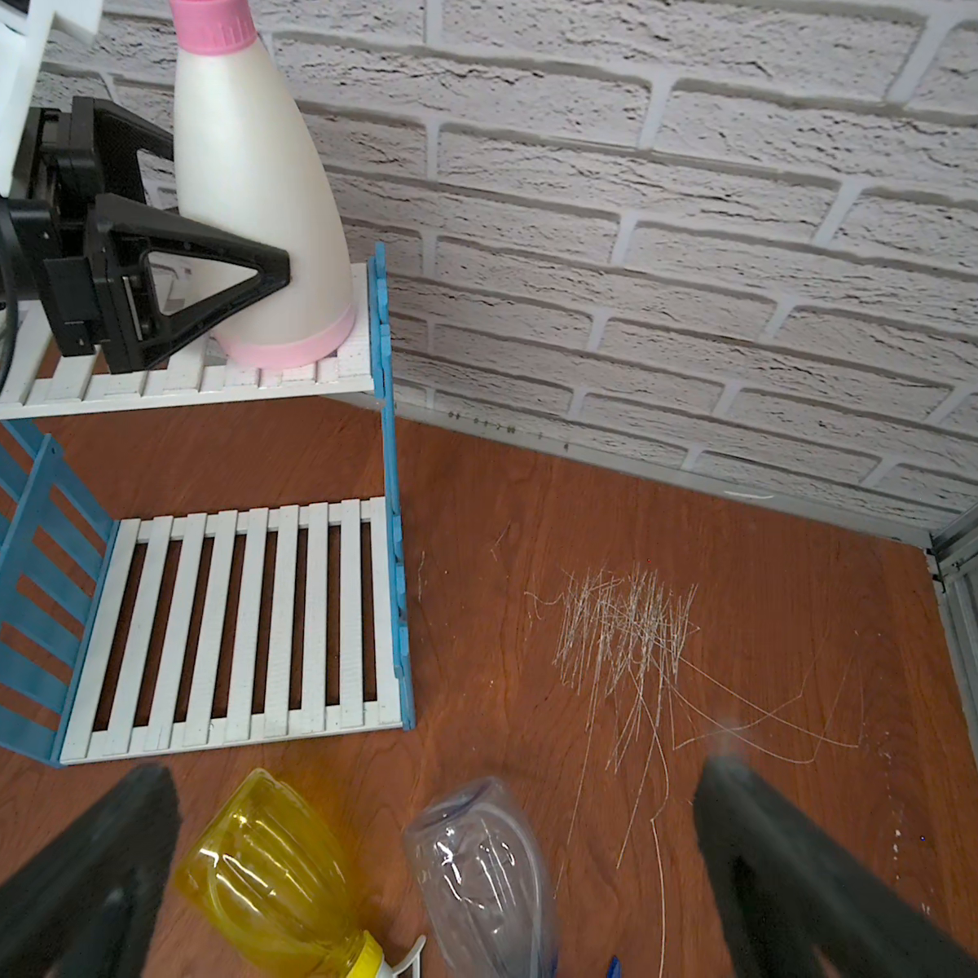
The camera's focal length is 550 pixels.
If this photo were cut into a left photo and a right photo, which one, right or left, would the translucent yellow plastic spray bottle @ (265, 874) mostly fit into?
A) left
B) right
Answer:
A
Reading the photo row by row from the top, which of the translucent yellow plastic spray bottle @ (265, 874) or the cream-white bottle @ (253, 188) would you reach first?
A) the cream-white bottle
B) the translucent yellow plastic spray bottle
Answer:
A
